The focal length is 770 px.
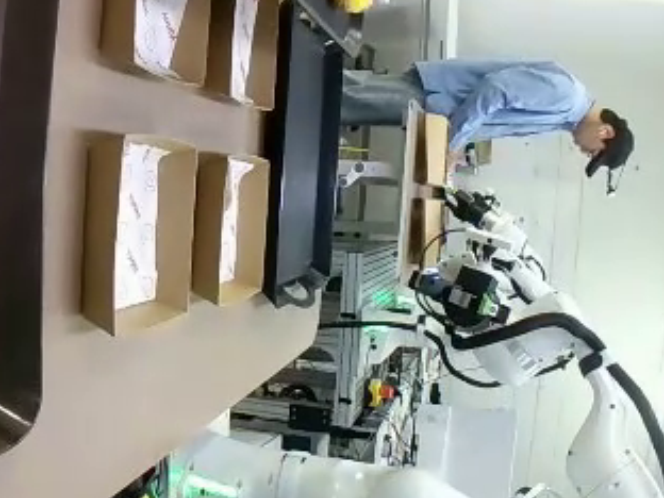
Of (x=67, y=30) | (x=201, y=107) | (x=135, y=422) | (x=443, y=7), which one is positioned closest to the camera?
(x=67, y=30)

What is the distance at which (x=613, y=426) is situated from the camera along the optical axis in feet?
3.571

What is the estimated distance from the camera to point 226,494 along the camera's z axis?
1.079m

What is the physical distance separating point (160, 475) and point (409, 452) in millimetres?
2213

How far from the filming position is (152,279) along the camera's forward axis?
63.8cm

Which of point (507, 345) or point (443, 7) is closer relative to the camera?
point (507, 345)

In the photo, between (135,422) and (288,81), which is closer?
(135,422)

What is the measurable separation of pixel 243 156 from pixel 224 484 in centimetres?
53.2

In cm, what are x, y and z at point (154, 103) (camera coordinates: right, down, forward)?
(-14.6, -12.2, 62.0)

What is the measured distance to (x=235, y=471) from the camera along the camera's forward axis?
1108 mm

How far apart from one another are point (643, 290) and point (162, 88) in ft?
15.263

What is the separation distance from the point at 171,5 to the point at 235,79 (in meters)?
0.159

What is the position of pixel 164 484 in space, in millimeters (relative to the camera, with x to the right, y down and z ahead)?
(-229, 322, 1008)

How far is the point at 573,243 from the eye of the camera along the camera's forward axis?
189.55 inches

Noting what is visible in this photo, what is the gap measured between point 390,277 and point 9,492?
2587 millimetres

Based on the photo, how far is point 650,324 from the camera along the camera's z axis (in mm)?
4746

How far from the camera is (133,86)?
1.910 ft

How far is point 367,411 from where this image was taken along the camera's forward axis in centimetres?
282.1

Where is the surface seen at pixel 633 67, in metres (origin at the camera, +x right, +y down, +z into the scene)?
(1.901, -1.162, 4.542)

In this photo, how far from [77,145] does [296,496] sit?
73.4cm

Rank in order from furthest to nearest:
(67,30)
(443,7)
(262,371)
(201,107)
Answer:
(443,7) > (262,371) > (201,107) > (67,30)

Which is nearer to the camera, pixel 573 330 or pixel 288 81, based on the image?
pixel 288 81

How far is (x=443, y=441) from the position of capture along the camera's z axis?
3049 millimetres
